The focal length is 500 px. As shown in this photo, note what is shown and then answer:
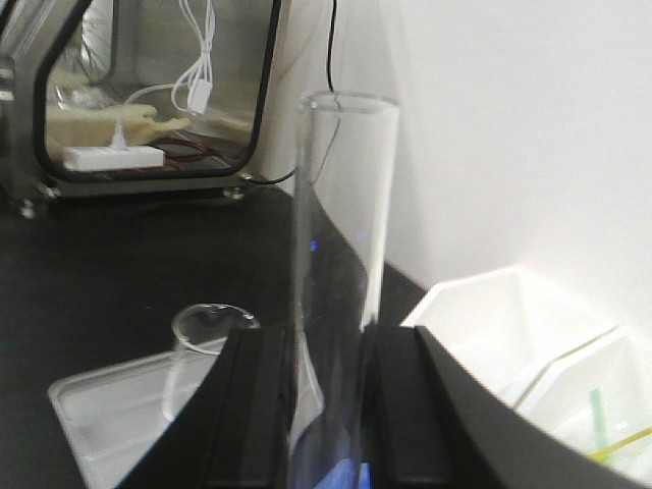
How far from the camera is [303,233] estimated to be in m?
0.095

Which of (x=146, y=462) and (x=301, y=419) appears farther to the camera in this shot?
(x=301, y=419)

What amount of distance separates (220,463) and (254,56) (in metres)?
0.924

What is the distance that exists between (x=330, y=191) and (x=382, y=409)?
39 millimetres

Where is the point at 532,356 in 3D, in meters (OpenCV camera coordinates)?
(0.293, 0.181, 0.722)

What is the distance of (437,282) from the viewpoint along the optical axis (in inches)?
33.64

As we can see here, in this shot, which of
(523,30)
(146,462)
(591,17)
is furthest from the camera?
(523,30)

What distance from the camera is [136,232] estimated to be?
853mm

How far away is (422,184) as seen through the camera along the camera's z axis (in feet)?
2.858

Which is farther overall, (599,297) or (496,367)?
(496,367)

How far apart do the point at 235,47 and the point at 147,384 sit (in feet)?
1.989

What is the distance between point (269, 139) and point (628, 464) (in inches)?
34.70

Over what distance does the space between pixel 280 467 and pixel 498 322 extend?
2.312 ft

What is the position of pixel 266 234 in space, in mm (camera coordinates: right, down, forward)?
(-114, 12, 974)

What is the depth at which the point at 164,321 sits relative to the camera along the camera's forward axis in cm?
64.6

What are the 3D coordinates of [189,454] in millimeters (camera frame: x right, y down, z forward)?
(-19, 32, 73)

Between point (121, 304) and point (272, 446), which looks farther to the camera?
point (121, 304)

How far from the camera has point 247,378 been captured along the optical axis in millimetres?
91

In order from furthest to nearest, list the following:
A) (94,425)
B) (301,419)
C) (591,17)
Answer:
(591,17) → (94,425) → (301,419)

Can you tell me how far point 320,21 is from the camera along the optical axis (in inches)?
39.85

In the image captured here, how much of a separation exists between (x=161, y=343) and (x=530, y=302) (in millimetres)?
505

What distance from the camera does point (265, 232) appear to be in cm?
98.3

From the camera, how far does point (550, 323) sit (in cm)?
70.5
